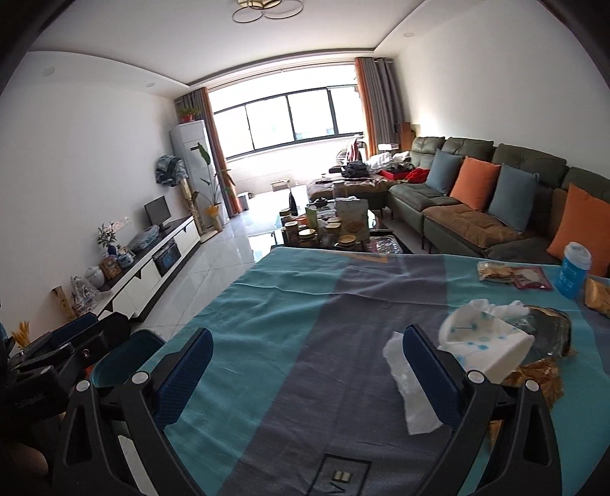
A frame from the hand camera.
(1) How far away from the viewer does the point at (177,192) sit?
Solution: Looks like 301.5 cm.
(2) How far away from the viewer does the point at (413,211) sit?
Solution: Looks like 179.3 cm.
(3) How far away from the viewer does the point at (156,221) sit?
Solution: Looks like 238.8 cm.
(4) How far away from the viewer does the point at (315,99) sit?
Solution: Looks like 405.8 cm.
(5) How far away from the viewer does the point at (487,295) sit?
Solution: Looks like 26.4 cm.
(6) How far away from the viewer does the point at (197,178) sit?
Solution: Looks like 308.8 cm.
